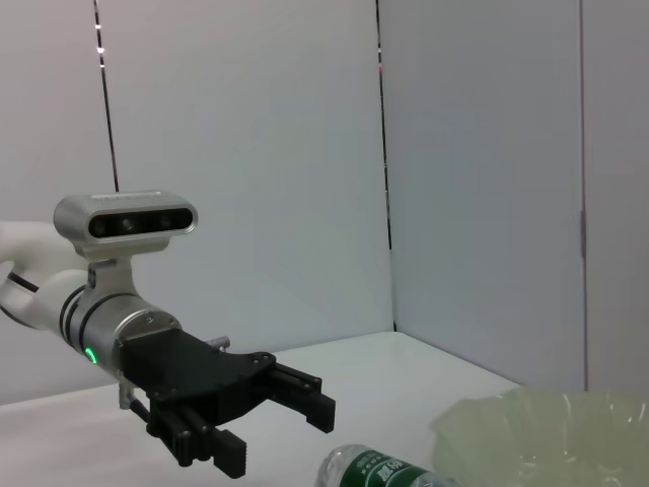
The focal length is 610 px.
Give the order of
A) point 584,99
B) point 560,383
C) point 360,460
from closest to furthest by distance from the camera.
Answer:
point 360,460 → point 584,99 → point 560,383

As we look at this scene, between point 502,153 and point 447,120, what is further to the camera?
point 447,120

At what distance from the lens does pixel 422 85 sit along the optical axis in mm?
840

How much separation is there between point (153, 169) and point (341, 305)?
1.140 feet

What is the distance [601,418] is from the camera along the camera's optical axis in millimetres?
536

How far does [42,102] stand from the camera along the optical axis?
2.529 feet

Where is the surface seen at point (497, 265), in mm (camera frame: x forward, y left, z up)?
(741, -200, -24)

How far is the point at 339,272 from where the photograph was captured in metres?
0.954

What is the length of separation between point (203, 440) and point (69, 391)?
0.563 meters

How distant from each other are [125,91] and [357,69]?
1.101 ft

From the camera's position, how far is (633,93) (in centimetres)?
53.9

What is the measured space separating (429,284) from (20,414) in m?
0.555

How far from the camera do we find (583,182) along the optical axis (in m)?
0.604

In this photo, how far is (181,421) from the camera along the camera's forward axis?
1.149ft

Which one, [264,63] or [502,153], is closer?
[502,153]

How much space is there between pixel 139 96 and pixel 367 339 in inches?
19.05

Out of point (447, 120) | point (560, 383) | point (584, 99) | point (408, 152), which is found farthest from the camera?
point (408, 152)

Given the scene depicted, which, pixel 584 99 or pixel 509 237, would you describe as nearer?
pixel 584 99

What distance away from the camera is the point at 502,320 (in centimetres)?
74.7

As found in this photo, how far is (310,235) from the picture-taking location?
930 millimetres

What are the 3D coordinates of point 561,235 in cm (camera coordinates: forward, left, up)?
(63.9, -23.8, 1.0)

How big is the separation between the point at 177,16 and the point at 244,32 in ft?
0.299

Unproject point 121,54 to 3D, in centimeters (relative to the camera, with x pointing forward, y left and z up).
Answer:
(80.1, 27.1, 24.7)
